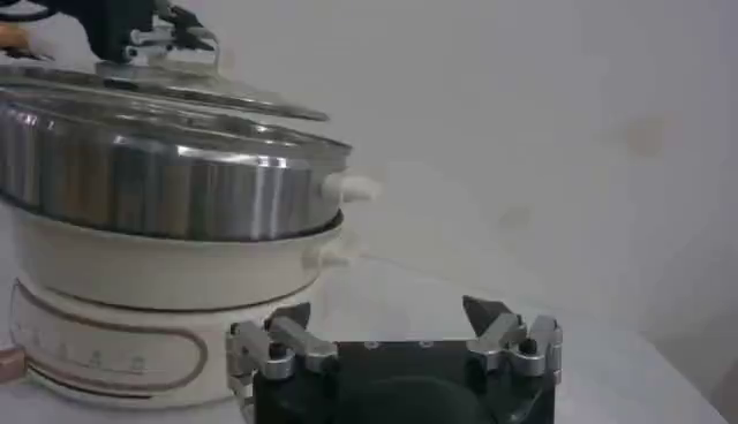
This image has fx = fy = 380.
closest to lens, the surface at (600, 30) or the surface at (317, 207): the surface at (317, 207)
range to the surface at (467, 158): 650 millimetres
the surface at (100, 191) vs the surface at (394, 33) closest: the surface at (100, 191)
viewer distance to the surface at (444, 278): 690 millimetres
